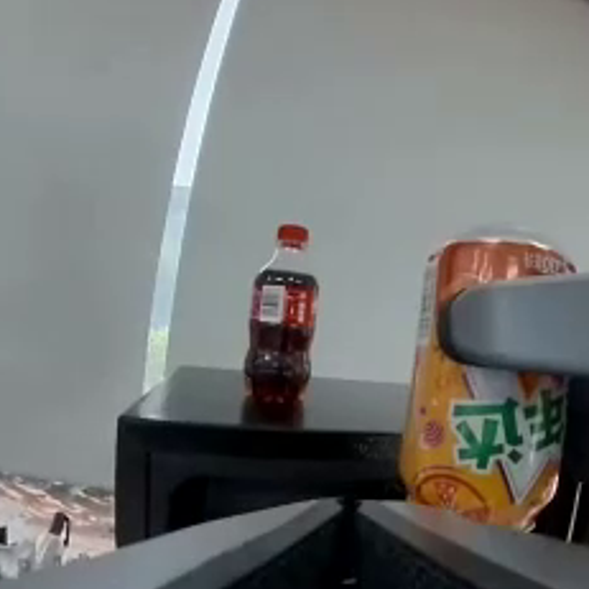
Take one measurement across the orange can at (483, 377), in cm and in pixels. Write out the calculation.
Physical span ≈ 5.9 cm
Endpoints: (413, 369), (565, 388)
Span in pixels = √((565 − 413)² + (388 − 369)²) = 153 px
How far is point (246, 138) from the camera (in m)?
0.790
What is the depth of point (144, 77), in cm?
72.7
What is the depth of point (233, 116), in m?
0.783
